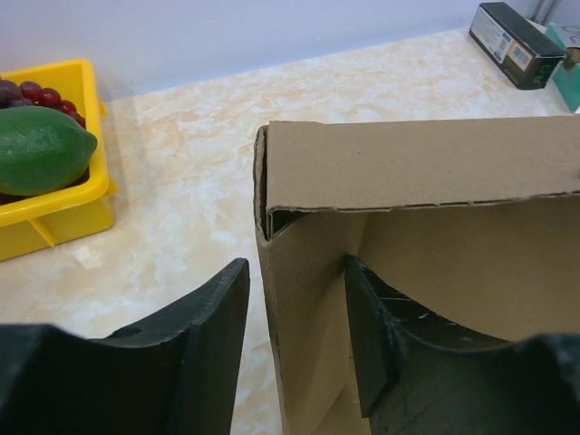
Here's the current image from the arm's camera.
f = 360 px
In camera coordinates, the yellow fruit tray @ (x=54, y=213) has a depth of 28.7 cm.
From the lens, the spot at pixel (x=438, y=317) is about 8.3 cm away.
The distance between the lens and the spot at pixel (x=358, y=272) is 12.1 cm.
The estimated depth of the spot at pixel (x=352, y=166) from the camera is 10.8 cm.
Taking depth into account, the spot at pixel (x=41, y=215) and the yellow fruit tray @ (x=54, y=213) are 1.3 cm apart.
